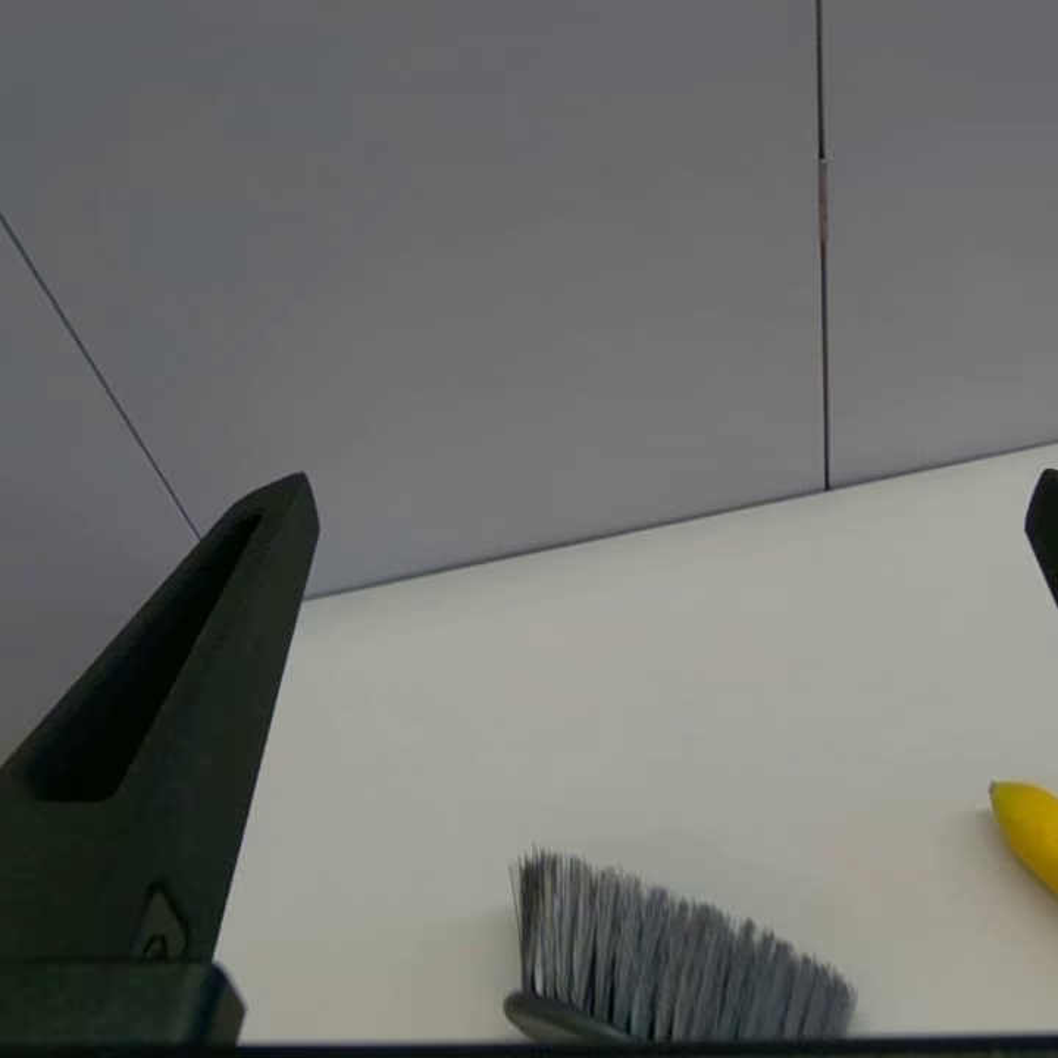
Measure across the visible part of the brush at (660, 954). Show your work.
Physical size ≈ 12.7 cm
Edges: (520, 945), (828, 965)
Size in pixels = sqrt((828 - 520)^2 + (965 - 945)^2) = 309 px
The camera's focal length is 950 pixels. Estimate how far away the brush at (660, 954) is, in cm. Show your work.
Depth = focal length * physical size / size in pixels = 950 * 12.7 / 309 = 39.0 cm
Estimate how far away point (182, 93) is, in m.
0.43
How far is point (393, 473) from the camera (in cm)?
58.4
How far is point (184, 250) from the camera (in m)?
0.47
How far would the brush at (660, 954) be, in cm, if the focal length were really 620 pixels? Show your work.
Depth = focal length * physical size / size in pixels = 620 * 12.7 / 309 = 25.5 cm
